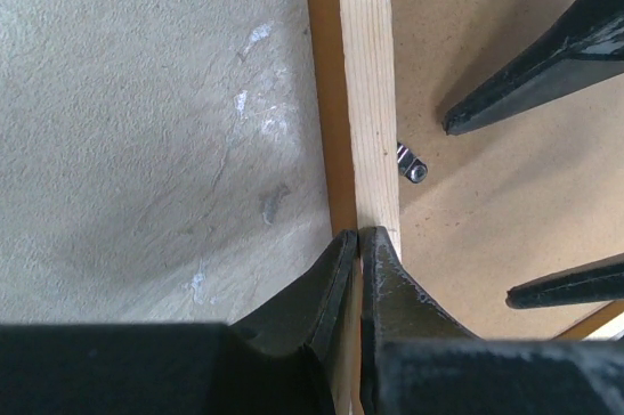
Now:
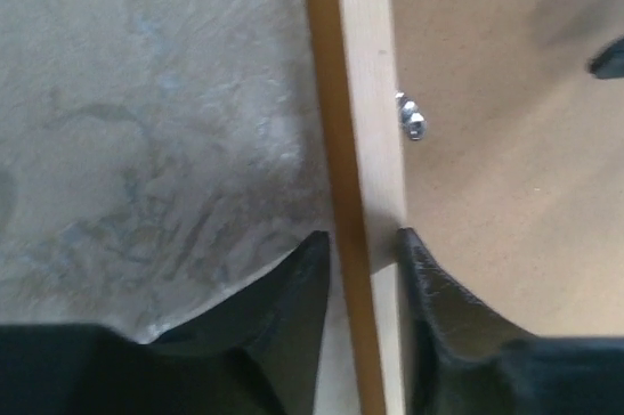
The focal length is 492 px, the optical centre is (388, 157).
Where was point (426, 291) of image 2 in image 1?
on the gripper
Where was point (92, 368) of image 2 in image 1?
on the gripper
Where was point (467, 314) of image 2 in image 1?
on the gripper
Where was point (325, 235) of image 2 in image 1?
on the gripper
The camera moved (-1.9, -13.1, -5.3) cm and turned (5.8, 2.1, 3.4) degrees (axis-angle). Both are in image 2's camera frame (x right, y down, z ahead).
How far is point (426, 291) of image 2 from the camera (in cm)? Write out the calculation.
In image 1: it moves with the camera, so can't triangulate
Depth ≈ 9.4 cm
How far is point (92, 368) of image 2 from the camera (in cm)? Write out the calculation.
In image 1: it moves with the camera, so can't triangulate
Depth ≈ 3.1 cm
